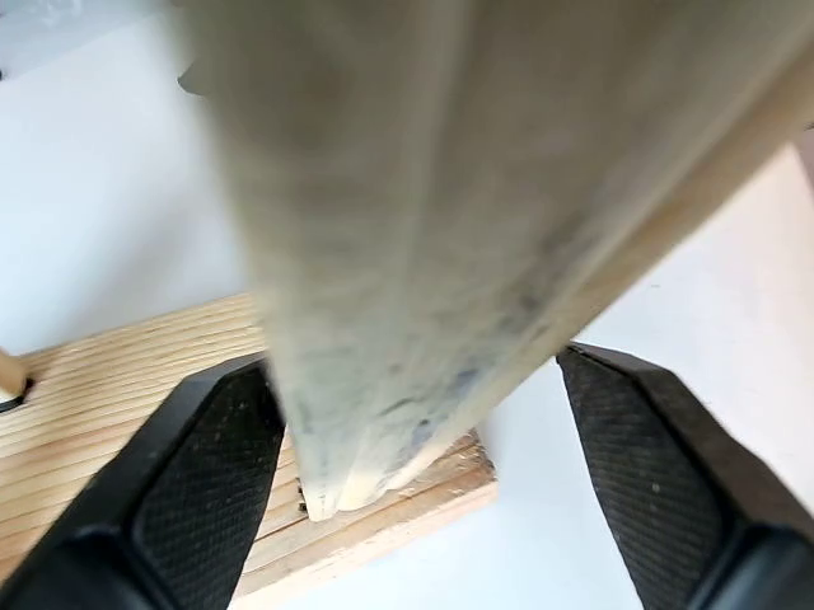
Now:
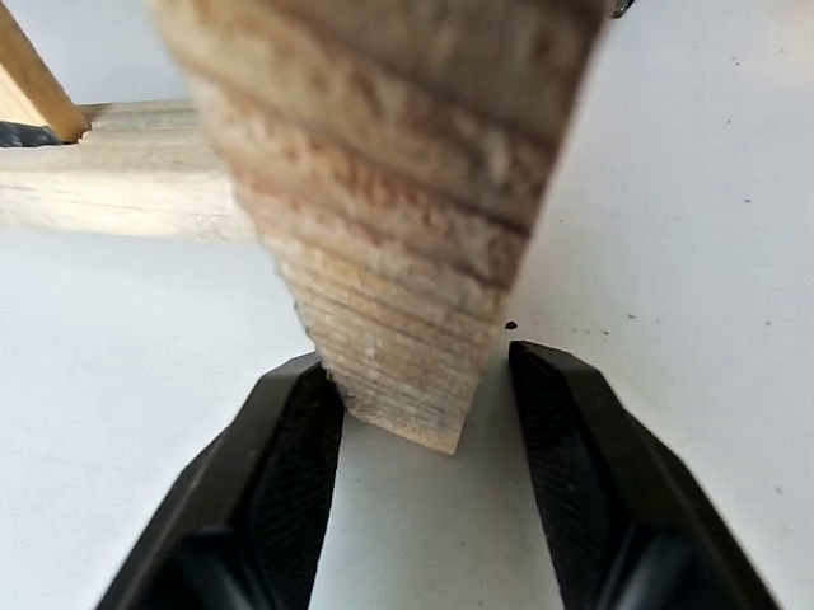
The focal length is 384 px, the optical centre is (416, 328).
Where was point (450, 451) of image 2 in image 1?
out of view
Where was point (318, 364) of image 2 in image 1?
on the gripper
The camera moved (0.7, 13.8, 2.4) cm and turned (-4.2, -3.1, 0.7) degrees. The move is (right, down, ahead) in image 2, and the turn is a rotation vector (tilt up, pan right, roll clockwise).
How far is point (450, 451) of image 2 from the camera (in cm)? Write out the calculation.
In image 1: out of view, so can't triangulate
Depth ≈ 8.9 cm
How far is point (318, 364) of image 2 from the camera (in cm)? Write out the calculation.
In image 1: it moves with the camera, so can't triangulate
Depth ≈ 7.5 cm
